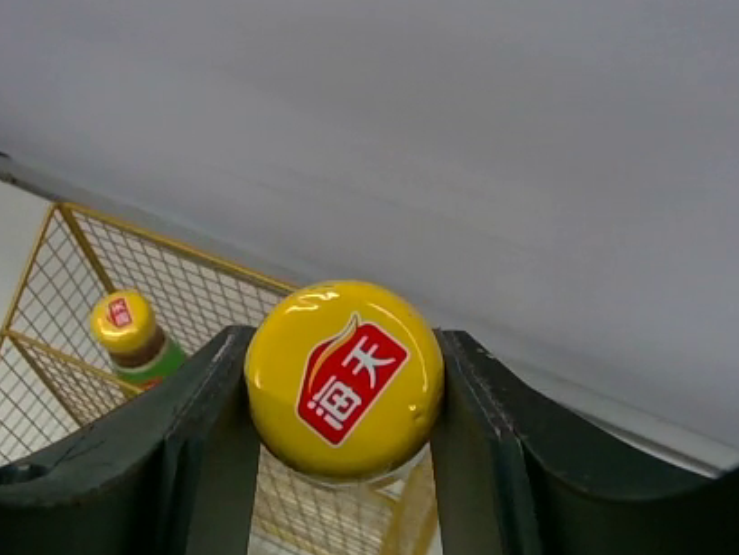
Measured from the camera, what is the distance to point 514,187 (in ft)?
1.521

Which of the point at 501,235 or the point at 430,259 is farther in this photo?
the point at 430,259

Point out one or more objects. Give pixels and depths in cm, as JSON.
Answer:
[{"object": "dark yellow-capped bottle", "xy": [344, 378], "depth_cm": 11.4}]

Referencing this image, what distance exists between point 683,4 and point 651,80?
0.045m

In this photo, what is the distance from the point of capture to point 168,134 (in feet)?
1.995

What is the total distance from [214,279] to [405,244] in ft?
0.667

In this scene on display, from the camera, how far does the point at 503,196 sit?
47.4 centimetres

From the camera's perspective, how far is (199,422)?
3.52 inches

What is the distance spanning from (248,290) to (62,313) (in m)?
0.177

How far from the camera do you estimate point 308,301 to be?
11.9 centimetres

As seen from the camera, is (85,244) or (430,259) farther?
(430,259)

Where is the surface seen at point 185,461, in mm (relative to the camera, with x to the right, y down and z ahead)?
(-21, 21, 80)

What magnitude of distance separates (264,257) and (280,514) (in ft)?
2.033

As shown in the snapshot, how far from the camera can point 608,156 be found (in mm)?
409

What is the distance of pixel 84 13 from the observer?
0.532 meters

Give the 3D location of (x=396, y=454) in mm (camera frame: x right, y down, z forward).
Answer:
(3, 20, 83)

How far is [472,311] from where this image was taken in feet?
1.965

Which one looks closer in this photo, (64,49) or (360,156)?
(360,156)
